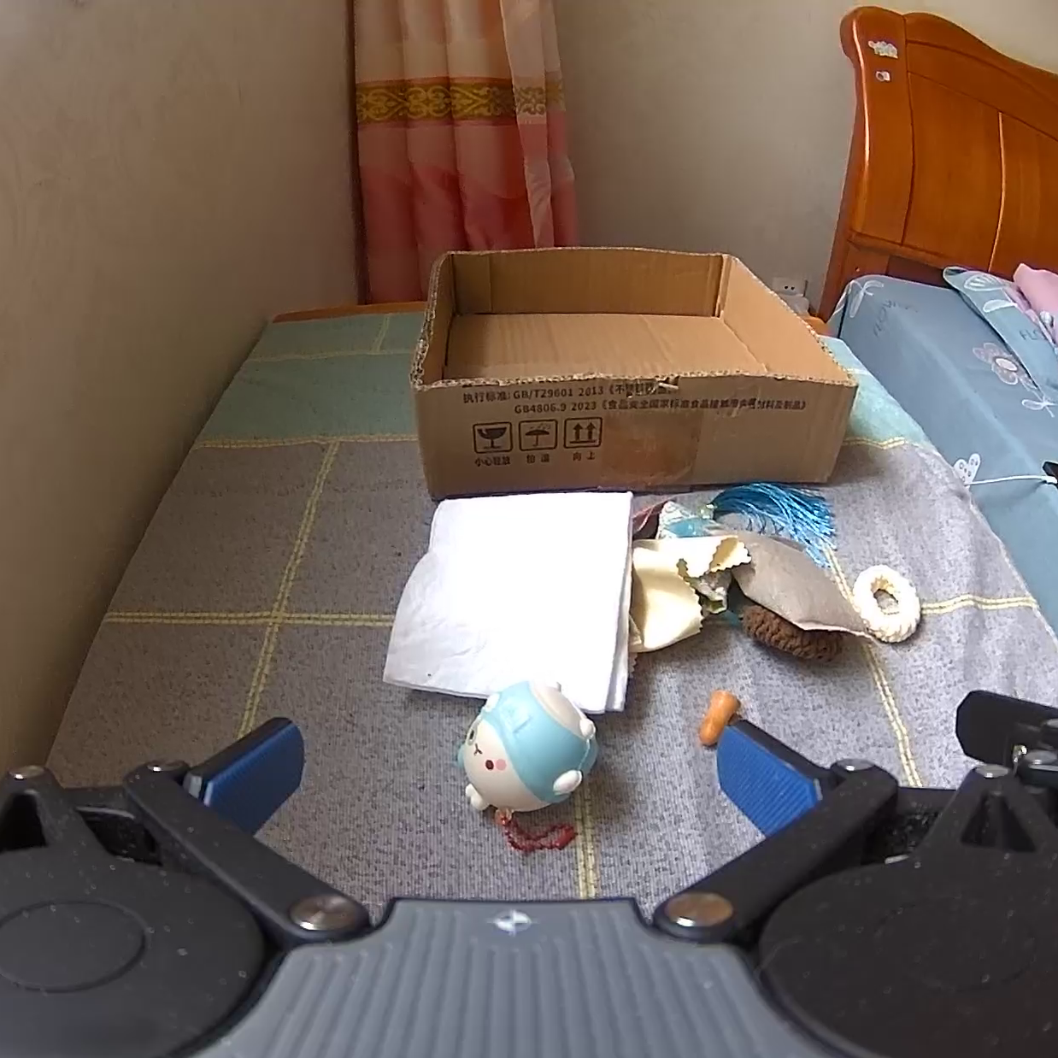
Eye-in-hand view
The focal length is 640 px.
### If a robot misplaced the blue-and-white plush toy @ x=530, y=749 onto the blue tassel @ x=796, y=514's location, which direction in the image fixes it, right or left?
Left.

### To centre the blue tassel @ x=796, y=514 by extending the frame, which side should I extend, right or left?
Right.

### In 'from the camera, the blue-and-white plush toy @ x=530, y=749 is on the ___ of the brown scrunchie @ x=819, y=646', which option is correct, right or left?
Left.

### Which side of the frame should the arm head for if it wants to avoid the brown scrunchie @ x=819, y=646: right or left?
Left.

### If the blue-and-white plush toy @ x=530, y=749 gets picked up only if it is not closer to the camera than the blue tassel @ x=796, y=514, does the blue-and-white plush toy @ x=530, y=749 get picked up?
No.

